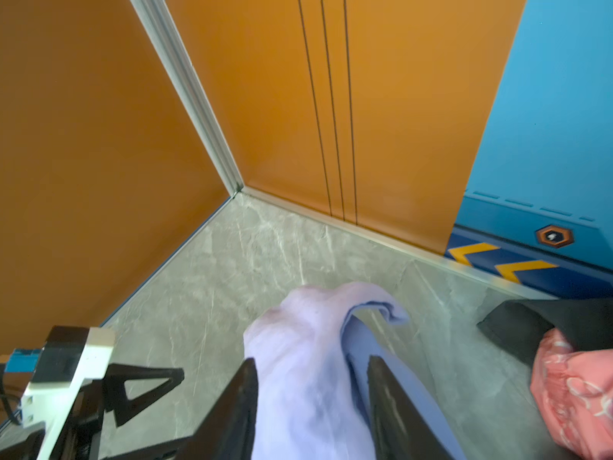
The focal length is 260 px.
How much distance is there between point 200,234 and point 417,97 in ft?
1.921

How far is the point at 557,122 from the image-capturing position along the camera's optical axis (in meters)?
0.294

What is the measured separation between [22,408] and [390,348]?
430 mm

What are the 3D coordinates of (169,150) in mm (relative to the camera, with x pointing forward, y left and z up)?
(640, 334, 183)

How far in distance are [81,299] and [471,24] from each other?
83.2cm

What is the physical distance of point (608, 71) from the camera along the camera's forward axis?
246 mm

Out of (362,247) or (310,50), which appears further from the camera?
(362,247)

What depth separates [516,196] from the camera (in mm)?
377

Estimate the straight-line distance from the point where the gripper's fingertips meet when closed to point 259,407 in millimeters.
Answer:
143

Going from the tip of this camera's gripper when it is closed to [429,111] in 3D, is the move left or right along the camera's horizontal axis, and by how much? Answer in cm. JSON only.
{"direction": "right", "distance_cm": 17.8}

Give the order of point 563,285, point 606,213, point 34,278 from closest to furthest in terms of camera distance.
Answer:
point 606,213 → point 563,285 → point 34,278

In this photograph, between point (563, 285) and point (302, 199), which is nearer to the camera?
point (563, 285)

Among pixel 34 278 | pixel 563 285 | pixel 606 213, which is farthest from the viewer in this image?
pixel 34 278

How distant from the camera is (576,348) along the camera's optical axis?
1.170 feet

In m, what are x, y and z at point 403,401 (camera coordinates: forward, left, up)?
(0.071, -0.026, -0.044)

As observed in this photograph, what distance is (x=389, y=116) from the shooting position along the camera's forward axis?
405 millimetres

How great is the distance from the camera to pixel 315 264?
0.570m

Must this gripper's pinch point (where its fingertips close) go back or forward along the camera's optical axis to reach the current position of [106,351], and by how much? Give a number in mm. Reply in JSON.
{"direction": "forward", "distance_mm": 127}

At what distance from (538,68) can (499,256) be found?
0.305 metres

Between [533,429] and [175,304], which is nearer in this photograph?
[533,429]

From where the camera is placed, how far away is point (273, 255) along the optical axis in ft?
1.994

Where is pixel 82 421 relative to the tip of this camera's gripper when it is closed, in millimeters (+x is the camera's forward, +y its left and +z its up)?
(142, 198, -110)

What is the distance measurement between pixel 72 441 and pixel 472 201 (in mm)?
556

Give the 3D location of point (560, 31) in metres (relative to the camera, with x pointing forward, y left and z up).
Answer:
(0.245, -0.254, 0.185)

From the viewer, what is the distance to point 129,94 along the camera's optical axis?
536 millimetres

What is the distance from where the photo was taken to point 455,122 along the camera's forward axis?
1.169 ft

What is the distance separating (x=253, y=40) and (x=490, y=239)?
53.5 cm
